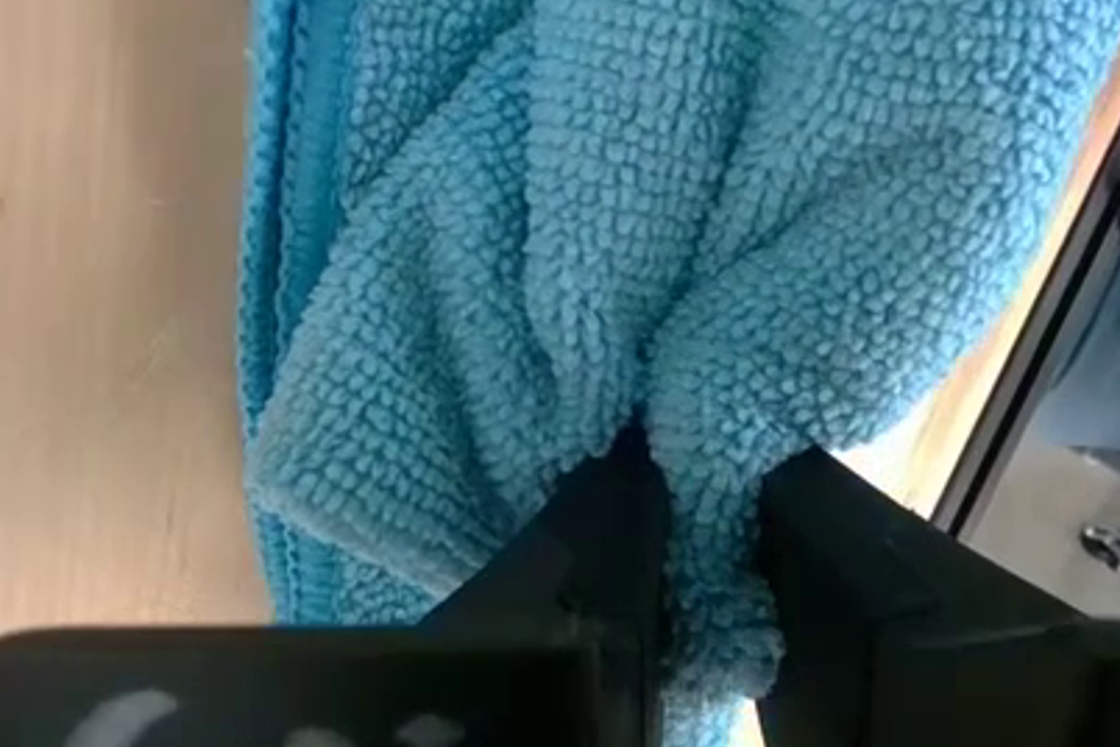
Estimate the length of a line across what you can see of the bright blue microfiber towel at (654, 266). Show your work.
True size ≈ 7.6 cm
Opposite edges: (243, 248), (1017, 282)
Size in pixels = sqrt((1017 - 243)^2 + (282 - 248)^2) = 775 px
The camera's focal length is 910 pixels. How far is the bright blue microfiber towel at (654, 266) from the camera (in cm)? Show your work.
Depth = focal length * true size / size in pixels = 910 * 7.6 / 775 = 8.9 cm
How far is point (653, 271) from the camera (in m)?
0.088
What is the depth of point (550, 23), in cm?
8.7
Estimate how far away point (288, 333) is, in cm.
9.3
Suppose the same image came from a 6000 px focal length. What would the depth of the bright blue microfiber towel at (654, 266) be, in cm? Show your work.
Depth = focal length * true size / size in pixels = 6000 * 7.6 / 775 = 58.8 cm
